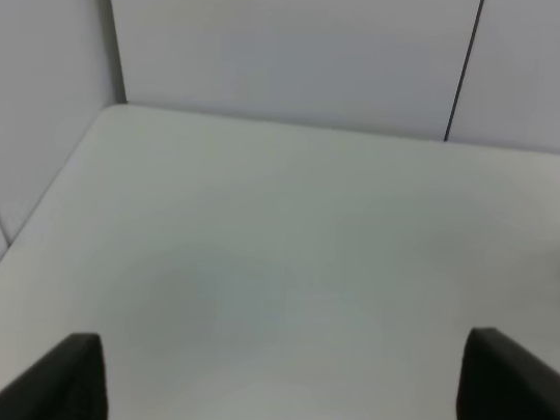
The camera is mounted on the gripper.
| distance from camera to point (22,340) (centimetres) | 49.0 |
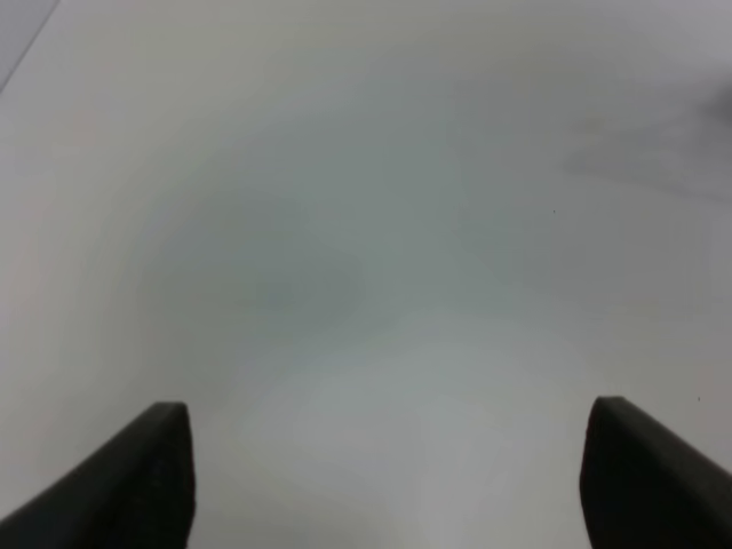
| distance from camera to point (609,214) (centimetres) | 40.0 |
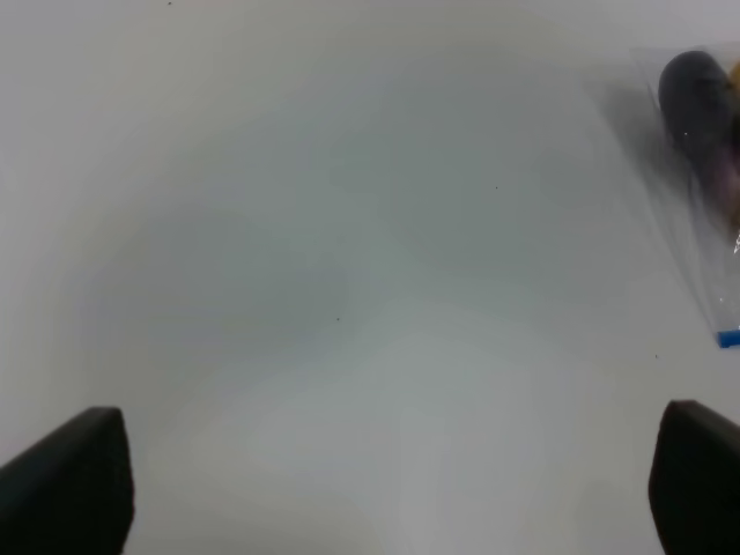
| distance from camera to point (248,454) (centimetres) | 33.1 |
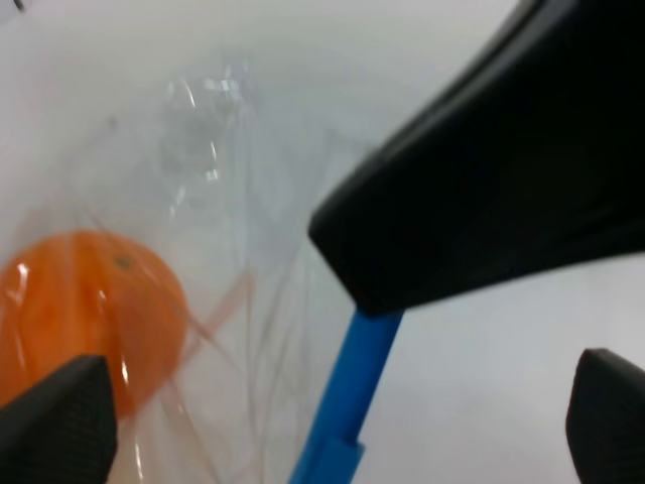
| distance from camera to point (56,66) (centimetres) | 41.1 |
